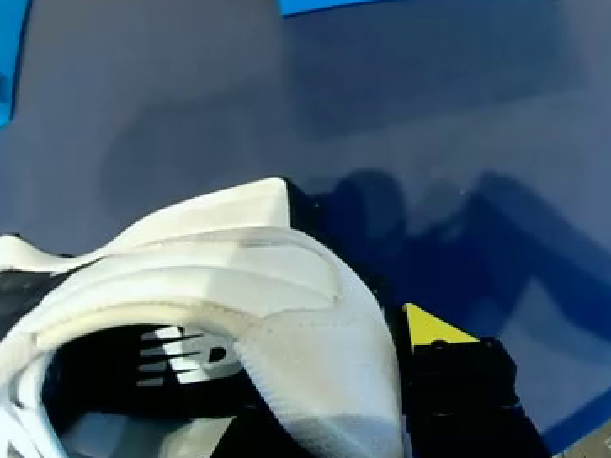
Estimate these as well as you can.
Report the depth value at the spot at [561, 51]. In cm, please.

31.4 centimeters

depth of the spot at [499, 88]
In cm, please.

32.3 centimeters

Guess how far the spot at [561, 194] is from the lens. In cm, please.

32.6 centimeters

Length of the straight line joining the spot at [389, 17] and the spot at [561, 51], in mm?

230 millimeters

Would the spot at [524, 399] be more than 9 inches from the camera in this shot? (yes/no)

Yes

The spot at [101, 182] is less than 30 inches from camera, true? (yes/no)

Yes

